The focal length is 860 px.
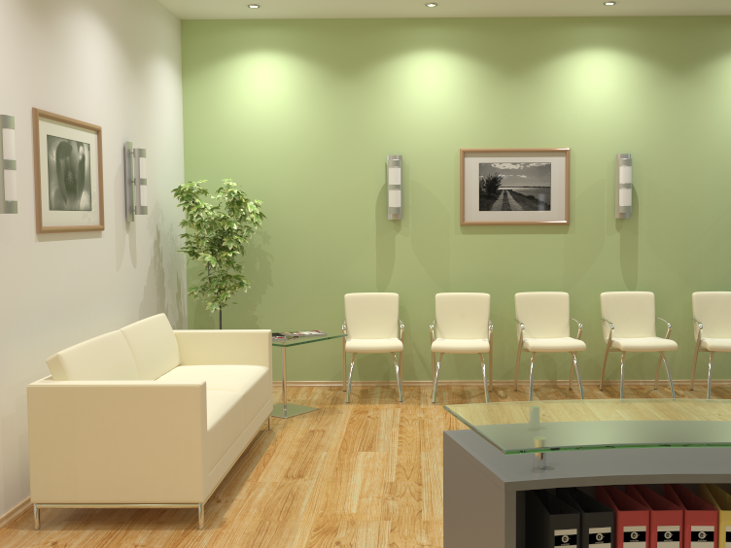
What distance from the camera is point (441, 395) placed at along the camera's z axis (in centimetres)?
750

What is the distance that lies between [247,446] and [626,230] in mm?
4126

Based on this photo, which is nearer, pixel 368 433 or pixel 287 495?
pixel 287 495

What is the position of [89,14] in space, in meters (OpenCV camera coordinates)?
(-1.79, -1.69, 5.72)

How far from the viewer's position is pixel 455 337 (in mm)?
7625

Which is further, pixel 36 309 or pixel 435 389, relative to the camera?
pixel 435 389

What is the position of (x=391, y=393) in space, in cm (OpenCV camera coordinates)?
(23, 106, 767)

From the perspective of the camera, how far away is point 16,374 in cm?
466

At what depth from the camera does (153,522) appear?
4.50 meters

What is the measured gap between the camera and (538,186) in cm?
777

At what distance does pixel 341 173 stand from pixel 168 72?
67.8 inches

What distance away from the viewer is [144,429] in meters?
4.35

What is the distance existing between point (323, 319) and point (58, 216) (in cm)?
320

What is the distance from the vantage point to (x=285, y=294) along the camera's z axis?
7.98 meters

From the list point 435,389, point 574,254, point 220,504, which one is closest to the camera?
point 220,504

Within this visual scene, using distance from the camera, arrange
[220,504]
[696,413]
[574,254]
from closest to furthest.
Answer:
[696,413]
[220,504]
[574,254]

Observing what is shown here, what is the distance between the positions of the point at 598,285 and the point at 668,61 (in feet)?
6.91

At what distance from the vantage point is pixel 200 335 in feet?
20.7

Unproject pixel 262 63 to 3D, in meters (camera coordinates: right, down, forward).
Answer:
(-0.92, -1.90, 7.85)

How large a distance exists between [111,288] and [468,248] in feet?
10.6

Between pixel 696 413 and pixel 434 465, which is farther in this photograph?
pixel 434 465

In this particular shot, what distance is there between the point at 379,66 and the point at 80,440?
182 inches

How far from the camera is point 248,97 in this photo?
7879 mm
